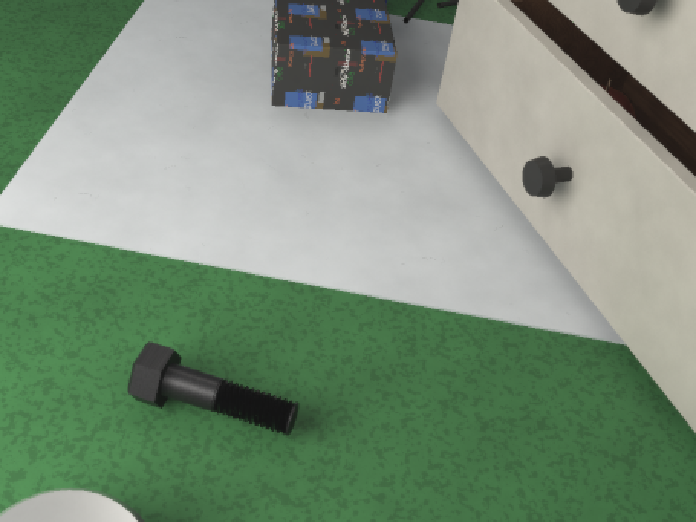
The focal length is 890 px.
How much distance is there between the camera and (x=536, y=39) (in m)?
0.62

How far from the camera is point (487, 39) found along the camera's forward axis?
67.8 centimetres

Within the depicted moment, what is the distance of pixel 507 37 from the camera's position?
653 mm

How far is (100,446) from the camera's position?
1.558 ft

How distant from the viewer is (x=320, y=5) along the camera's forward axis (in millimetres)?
777

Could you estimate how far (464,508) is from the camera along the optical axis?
1.562ft

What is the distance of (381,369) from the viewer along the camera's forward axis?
0.54 metres

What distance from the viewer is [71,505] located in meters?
0.41
